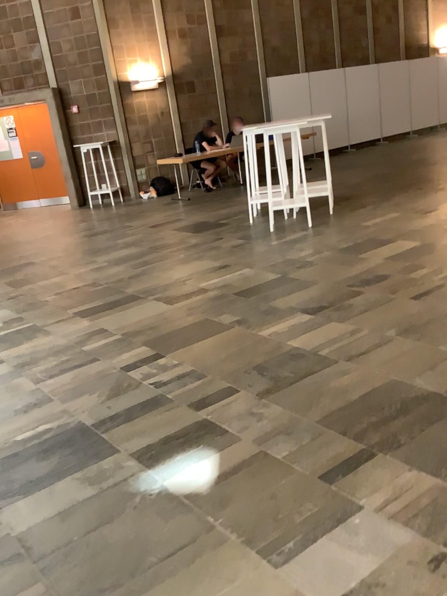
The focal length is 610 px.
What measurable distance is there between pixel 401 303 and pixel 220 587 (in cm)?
275

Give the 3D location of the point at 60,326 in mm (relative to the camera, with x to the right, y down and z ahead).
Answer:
(-1288, 225, 4801)

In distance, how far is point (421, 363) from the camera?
333 centimetres

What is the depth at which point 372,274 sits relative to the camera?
4.90 m

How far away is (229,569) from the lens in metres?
2.04

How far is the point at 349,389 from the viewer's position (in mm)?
3159

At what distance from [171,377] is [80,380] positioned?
0.59 meters

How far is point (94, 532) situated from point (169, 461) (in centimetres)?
51

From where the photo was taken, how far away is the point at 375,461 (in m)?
2.51

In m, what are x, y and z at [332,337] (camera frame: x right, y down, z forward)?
(0.69, 0.25, 3.85)

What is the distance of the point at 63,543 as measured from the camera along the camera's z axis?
2275 mm

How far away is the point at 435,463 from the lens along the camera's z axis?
8.01 ft

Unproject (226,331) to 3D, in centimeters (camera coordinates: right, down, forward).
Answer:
(2, 24, 421)

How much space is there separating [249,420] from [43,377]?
1.54 m

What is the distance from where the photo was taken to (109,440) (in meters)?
2.97

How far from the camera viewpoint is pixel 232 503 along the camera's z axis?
2.38 m

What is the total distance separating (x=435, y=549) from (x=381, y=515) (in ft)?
0.79

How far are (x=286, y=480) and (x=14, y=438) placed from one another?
1.50 m
